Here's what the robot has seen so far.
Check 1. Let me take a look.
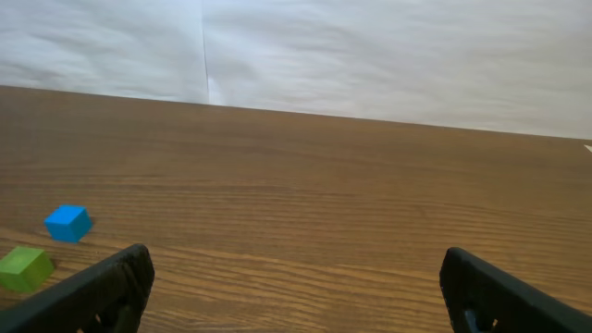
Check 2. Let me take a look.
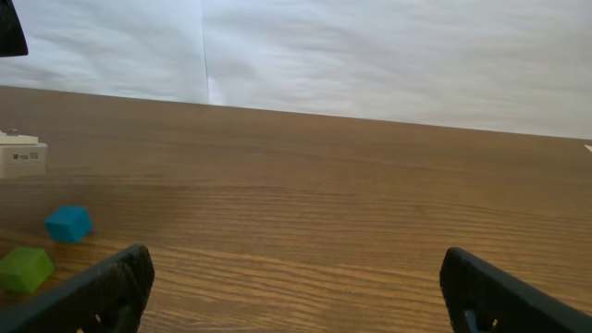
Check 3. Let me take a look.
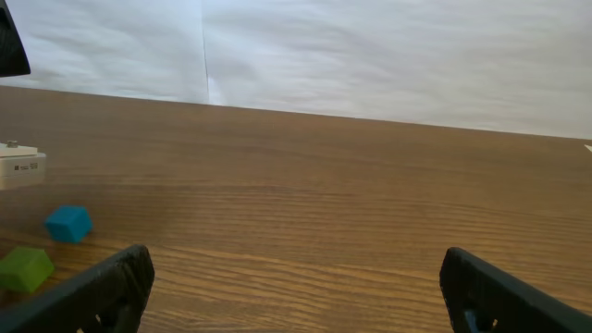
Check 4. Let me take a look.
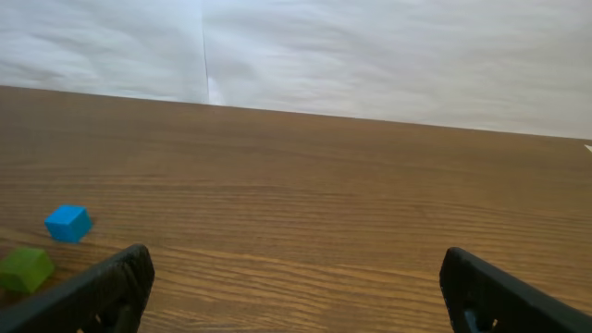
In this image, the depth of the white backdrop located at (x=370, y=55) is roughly 21.9 inches.
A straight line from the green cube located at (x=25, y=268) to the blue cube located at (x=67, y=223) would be 2.1 inches long.
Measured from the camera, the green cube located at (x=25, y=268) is 10.0 inches away.
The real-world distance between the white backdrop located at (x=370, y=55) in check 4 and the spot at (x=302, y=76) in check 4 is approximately 5.2 inches.
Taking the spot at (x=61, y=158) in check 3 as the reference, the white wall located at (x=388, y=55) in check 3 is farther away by 4.5 inches.
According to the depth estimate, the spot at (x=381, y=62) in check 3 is 22.1 inches from the camera.
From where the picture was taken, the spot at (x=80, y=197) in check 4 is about 14.6 inches away.
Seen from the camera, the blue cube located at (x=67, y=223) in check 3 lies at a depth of 11.8 inches.
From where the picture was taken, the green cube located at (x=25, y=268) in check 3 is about 10.0 inches away.
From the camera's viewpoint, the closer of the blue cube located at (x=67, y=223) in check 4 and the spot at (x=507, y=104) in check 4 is the blue cube located at (x=67, y=223) in check 4.
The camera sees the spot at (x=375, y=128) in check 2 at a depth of 23.5 inches.
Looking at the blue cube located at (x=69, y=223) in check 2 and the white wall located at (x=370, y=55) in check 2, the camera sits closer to the blue cube.
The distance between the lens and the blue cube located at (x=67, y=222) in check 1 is 11.8 inches.
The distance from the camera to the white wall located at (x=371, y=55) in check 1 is 21.9 inches.
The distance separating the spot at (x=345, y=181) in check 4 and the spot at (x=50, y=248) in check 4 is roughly 13.8 inches.
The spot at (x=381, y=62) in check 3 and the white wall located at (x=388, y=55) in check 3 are 0.7 inches apart.
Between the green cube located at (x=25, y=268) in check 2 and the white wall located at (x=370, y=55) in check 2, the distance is 22.0 inches.
